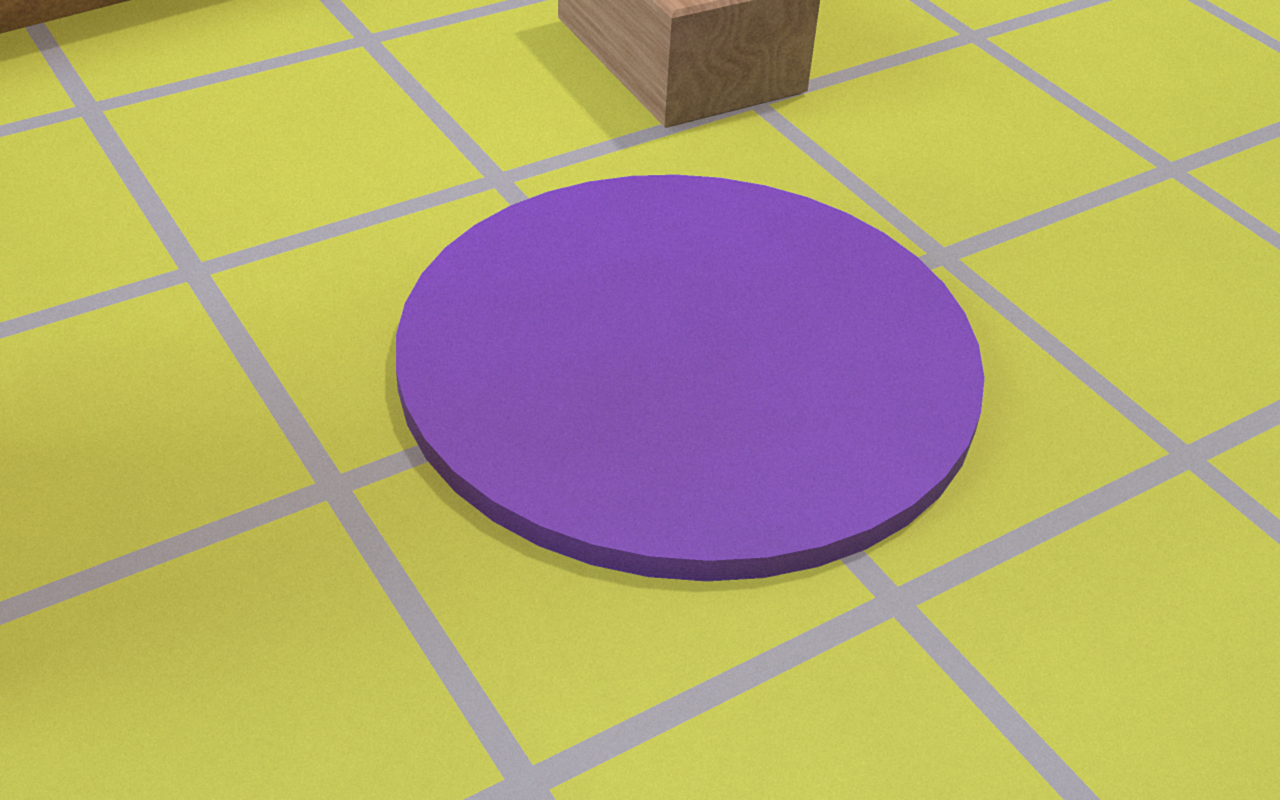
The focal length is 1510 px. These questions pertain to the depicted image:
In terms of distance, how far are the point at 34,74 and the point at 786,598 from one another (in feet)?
0.571

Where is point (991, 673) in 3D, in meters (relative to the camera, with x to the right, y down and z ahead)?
(0.043, 0.033, 0.183)

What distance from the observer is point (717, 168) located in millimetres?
261

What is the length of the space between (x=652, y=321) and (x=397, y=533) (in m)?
0.052

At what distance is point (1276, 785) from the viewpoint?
0.569 feet

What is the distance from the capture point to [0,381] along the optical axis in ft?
0.700

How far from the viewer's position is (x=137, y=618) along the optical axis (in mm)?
183

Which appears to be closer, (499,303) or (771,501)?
(771,501)

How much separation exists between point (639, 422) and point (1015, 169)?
3.87 inches

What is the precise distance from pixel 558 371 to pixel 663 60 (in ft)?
0.242

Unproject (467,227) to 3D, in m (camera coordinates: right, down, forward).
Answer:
(-0.028, -0.028, 0.245)

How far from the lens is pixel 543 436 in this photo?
20.4 cm

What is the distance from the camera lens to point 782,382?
0.215 metres

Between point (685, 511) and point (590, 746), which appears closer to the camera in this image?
point (590, 746)

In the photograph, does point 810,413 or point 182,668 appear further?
point 810,413

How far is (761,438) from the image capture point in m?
0.206

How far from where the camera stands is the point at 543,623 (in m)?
0.186

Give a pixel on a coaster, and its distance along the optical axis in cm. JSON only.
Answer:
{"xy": [688, 377], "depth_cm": 21.5}
